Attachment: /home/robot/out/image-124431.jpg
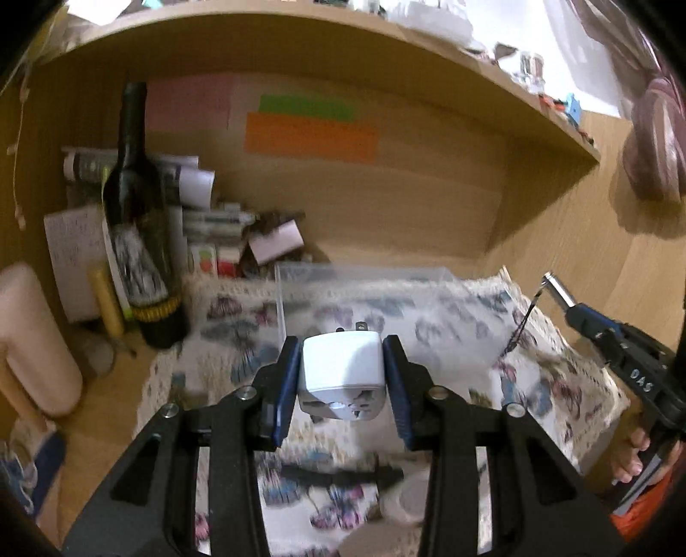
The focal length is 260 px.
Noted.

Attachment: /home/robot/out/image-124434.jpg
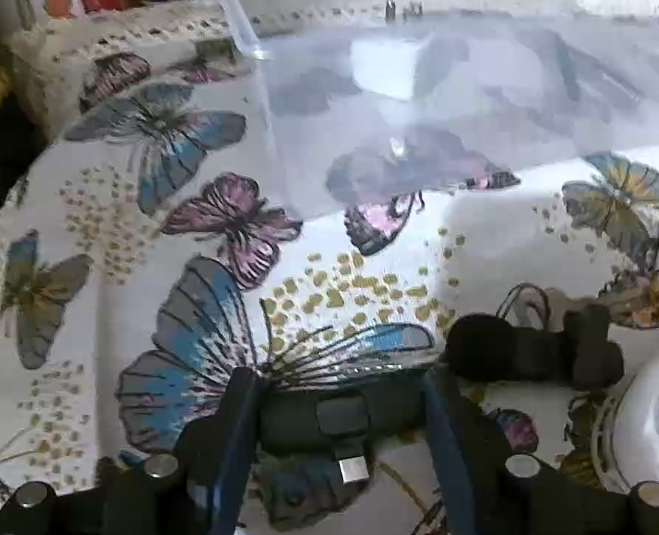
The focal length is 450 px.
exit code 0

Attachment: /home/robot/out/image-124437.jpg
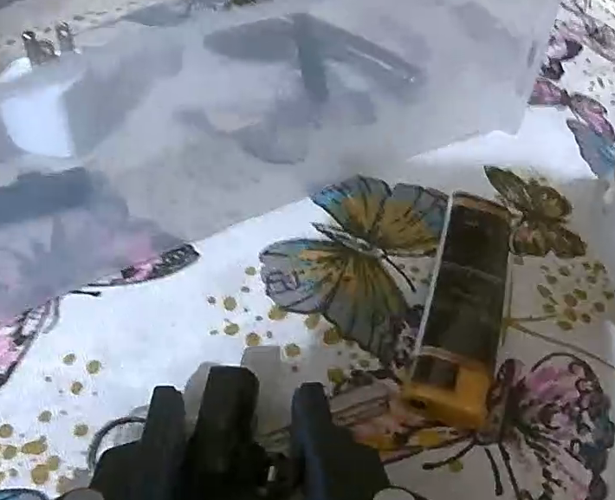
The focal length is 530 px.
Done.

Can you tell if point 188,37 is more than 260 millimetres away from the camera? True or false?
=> False
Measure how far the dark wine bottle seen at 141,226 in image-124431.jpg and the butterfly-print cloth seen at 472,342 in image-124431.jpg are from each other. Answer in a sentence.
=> The dark wine bottle seen at 141,226 in image-124431.jpg and the butterfly-print cloth seen at 472,342 in image-124431.jpg sit about 441 millimetres from each other.
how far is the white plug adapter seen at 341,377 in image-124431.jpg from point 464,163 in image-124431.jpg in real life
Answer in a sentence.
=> A string stretched from point 464,163 in image-124431.jpg to the white plug adapter seen at 341,377 in image-124431.jpg would measure 484 millimetres.
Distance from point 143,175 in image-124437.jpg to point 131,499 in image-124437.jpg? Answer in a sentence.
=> Between point 131,499 in image-124437.jpg and point 143,175 in image-124437.jpg, the distance is 84 millimetres.
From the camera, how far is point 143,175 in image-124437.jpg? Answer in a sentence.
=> The distance between the lens and point 143,175 in image-124437.jpg is 134 millimetres.
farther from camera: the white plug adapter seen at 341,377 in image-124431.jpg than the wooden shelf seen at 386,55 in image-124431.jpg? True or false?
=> False
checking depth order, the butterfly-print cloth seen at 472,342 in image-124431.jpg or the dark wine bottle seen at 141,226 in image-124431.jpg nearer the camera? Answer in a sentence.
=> Between the butterfly-print cloth seen at 472,342 in image-124431.jpg and the dark wine bottle seen at 141,226 in image-124431.jpg, the lens is nearest to the dark wine bottle.
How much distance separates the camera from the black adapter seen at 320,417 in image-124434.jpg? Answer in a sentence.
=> The black adapter seen at 320,417 in image-124434.jpg appears at a camera distance of 116 millimetres.
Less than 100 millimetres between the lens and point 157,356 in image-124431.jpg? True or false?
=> False
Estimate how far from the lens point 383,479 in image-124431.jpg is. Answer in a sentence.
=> The camera's distance to point 383,479 in image-124431.jpg comes out to 175 millimetres.
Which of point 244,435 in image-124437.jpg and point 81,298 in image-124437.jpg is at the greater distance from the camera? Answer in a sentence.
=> Of point 244,435 in image-124437.jpg and point 81,298 in image-124437.jpg, the camera is farther from point 81,298 in image-124437.jpg.
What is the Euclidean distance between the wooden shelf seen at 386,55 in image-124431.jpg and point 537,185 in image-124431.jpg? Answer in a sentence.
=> The wooden shelf seen at 386,55 in image-124431.jpg and point 537,185 in image-124431.jpg sit about 404 millimetres from each other.
